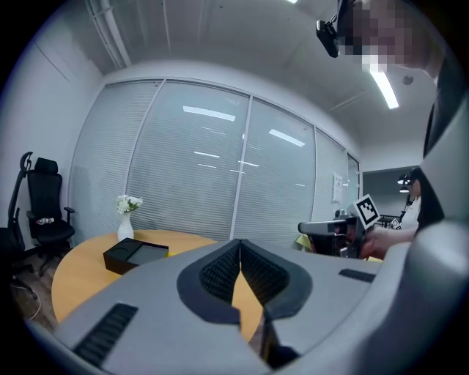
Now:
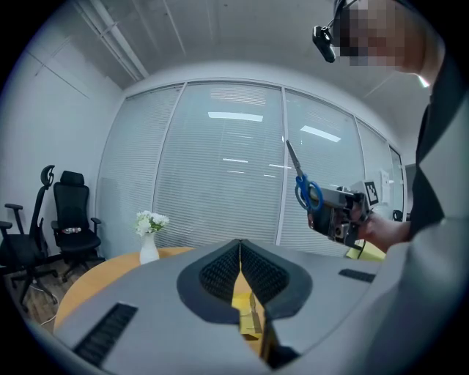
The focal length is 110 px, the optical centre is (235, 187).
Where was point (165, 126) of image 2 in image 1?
[141, 120]
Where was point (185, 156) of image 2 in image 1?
[157, 150]
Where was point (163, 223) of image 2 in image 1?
[138, 204]
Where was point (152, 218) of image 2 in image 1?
[129, 200]
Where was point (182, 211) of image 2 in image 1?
[151, 198]
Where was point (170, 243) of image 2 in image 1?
[141, 228]
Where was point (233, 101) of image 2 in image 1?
[204, 104]
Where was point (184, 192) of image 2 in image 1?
[154, 182]
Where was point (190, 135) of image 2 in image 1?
[162, 131]
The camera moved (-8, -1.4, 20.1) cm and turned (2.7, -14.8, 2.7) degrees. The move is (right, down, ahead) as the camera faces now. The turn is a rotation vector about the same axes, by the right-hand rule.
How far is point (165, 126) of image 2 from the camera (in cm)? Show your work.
In image 1: (141, 120)
Lens distortion: too large to triangulate
Estimated depth ≈ 89.6 cm
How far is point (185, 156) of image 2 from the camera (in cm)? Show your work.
In image 1: (157, 150)
Lens distortion: too large to triangulate
Estimated depth ≈ 88.1 cm
